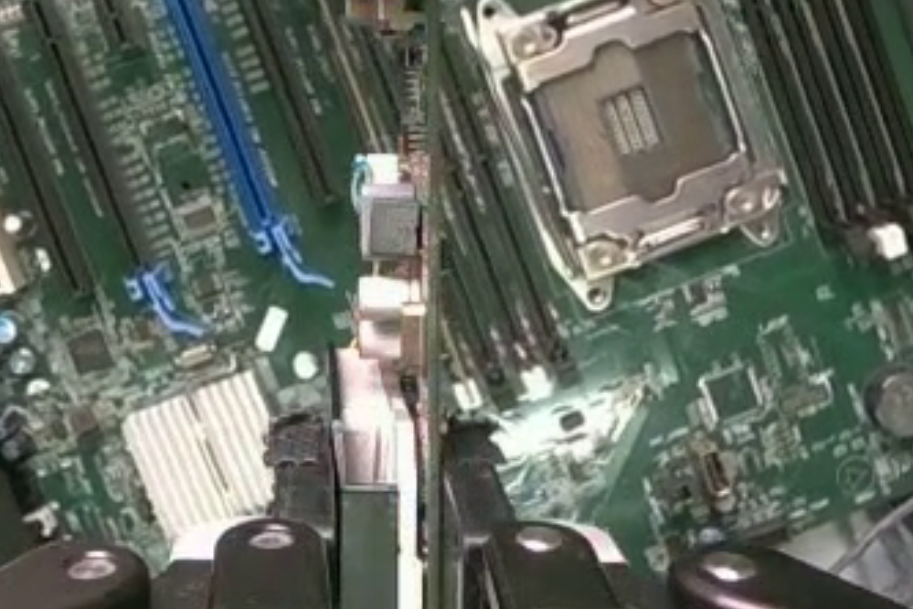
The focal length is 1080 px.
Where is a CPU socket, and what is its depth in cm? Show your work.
Pixel: (631, 130)
Endpoints: (517, 162), (740, 78)
Size in the image = sqrt((740 - 517)^2 + (162 - 78)^2) = 238 px
Real size ≈ 7.4 cm
Distance = focal length * real size / size in the image = 1080 * 7.4 / 238 = 33.6 cm
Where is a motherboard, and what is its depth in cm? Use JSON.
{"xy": [113, 105], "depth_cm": 33.2}
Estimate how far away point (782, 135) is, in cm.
33.3
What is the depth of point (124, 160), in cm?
33.3
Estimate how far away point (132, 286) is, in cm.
32.0
